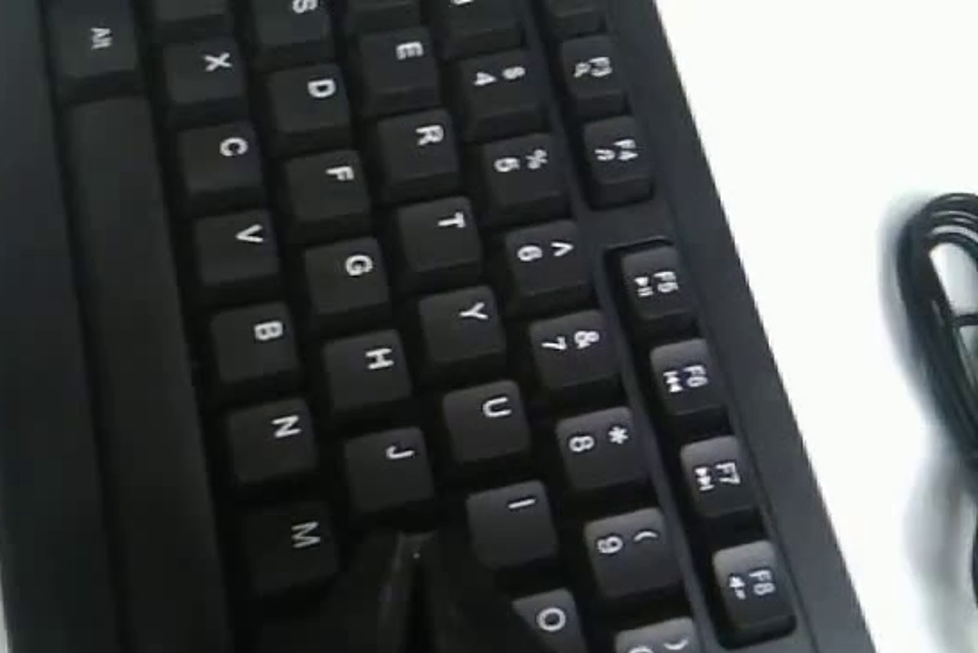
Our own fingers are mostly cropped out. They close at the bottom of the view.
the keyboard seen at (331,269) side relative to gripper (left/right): Left.
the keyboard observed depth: 6.5 inches.
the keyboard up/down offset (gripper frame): Up: 1.5 inches.
